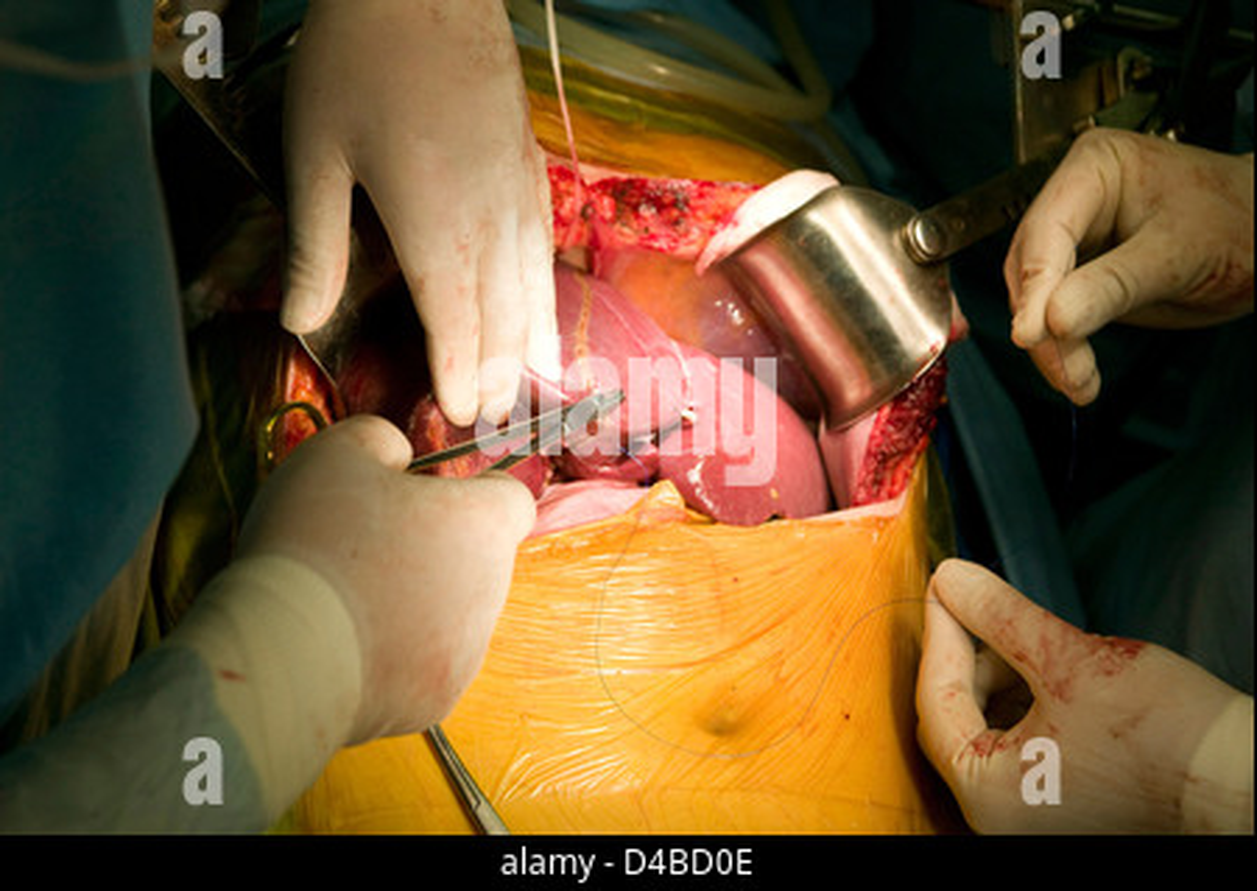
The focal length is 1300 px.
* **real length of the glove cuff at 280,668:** 78mm
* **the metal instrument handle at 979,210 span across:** 21mm
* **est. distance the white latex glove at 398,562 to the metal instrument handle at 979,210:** 301mm
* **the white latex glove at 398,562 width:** 108mm
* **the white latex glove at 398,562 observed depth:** 473mm
